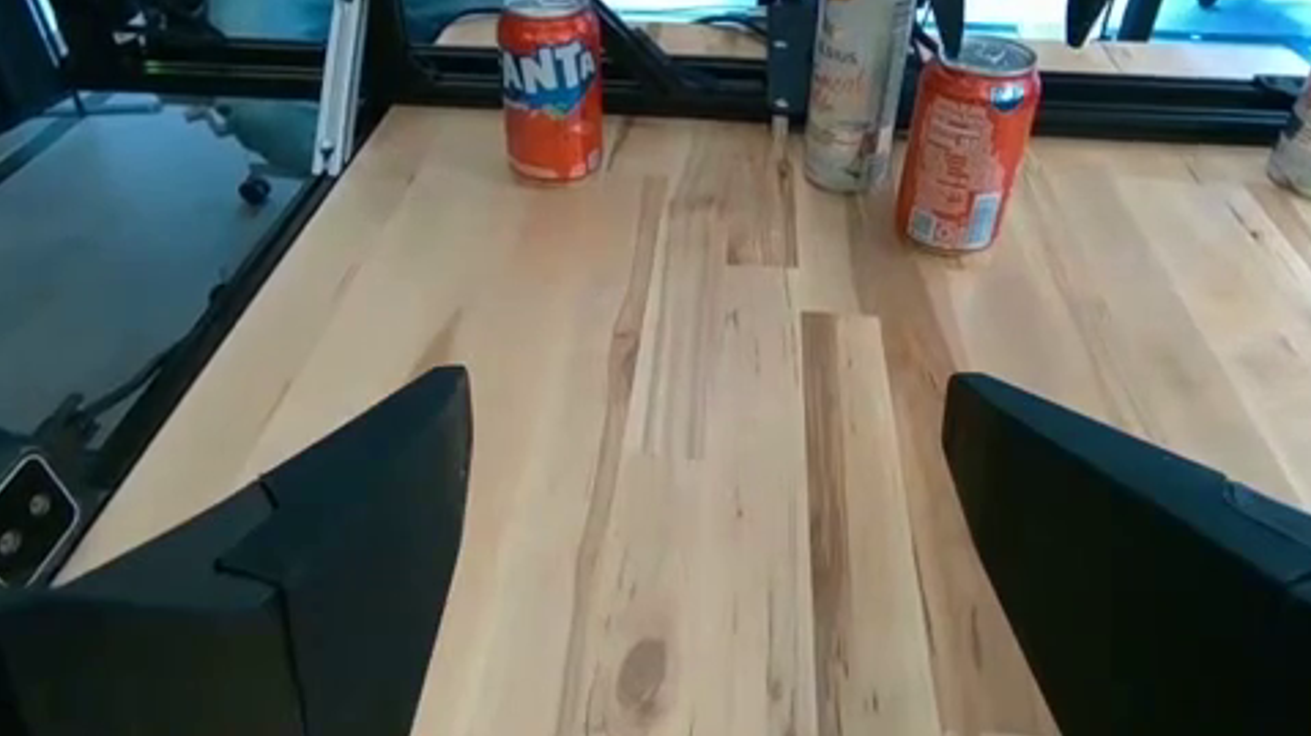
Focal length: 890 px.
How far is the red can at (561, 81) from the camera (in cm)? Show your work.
True span ≈ 6.1 cm
Opposite edges: (505, 86), (600, 79)
Span in the image = √((600 − 505)² + (86 − 79)²) = 95 px
Depth = focal length × true span ÷ span in the image = 890 × 6.1 ÷ 95 = 57.1 cm
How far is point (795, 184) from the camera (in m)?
0.618
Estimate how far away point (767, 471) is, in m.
0.417
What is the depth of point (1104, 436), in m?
0.085
